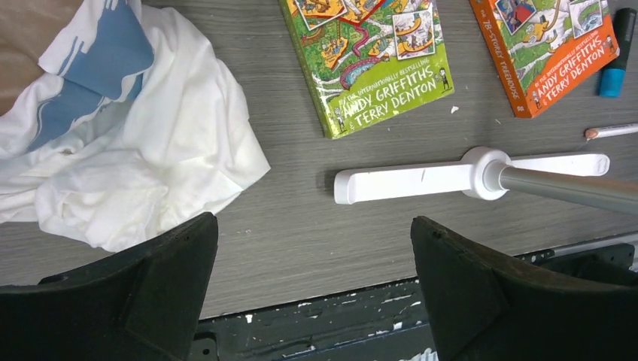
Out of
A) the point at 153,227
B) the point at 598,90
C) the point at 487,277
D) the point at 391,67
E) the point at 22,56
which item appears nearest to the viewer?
the point at 487,277

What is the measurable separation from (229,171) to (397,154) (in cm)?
17.5

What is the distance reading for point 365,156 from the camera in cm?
33.2

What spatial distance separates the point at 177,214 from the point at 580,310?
0.259m

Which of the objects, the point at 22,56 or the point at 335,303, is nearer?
the point at 22,56

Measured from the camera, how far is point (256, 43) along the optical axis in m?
0.279

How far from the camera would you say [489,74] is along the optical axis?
35.9cm

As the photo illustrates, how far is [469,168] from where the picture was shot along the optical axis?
350 mm

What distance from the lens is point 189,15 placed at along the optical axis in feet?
0.853

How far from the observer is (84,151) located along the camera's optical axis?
0.233 meters

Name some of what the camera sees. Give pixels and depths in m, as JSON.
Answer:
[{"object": "orange book", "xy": [553, 56], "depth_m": 0.350}, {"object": "green book", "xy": [369, 61], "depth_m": 0.287}, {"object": "white plastic bag", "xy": [129, 150], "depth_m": 0.235}]

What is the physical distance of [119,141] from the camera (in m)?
0.235

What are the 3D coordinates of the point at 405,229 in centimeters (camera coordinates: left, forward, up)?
(-9.7, 36.4, -5.3)

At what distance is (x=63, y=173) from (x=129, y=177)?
0.149ft

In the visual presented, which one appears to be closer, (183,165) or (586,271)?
(183,165)

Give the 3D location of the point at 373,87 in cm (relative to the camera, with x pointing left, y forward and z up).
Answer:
(-4.9, 29.3, 8.6)

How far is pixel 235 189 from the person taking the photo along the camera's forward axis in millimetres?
280

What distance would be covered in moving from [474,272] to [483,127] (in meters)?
0.330
